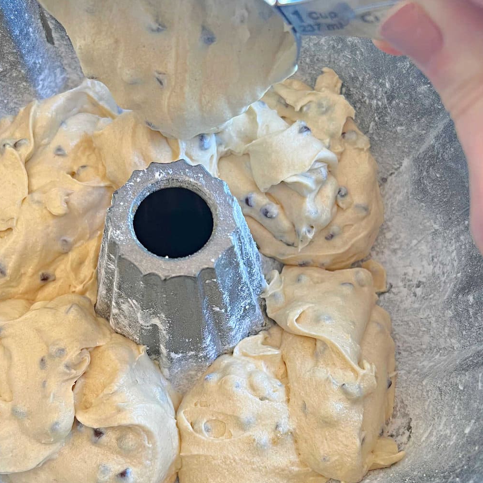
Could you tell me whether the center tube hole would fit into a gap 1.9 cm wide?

no

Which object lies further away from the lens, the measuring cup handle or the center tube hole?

The center tube hole is the more distant one.

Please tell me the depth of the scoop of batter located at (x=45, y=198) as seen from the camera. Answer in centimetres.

It's about 37.1 cm away.

